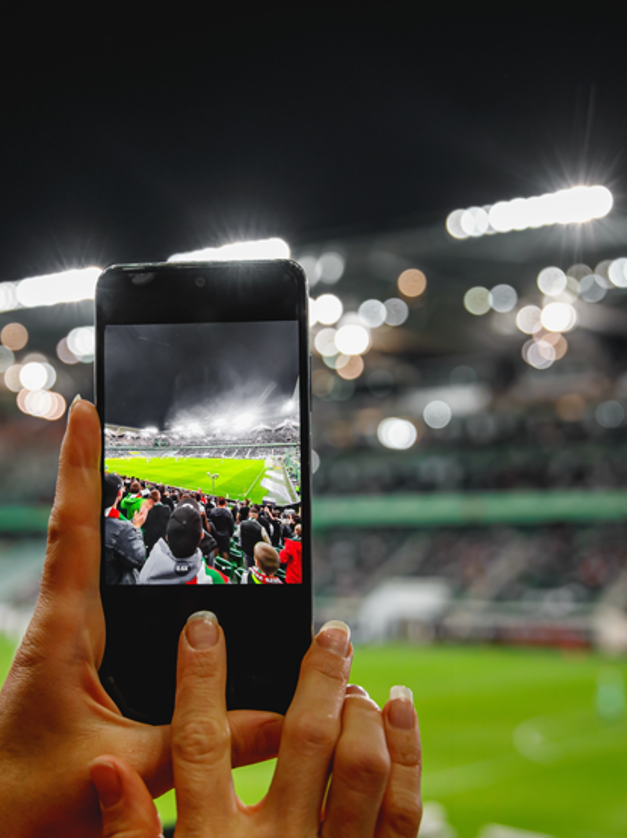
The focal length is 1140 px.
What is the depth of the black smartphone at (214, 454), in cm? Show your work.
Edges: (159, 262), (168, 722)
True span across the view ≈ 15.0 cm
Span in the image = √((168 - 159)² + (722 - 262)²) = 460 px
Depth = focal length × true span / span in the image = 1140 × 15.0 / 460 = 37.2 cm
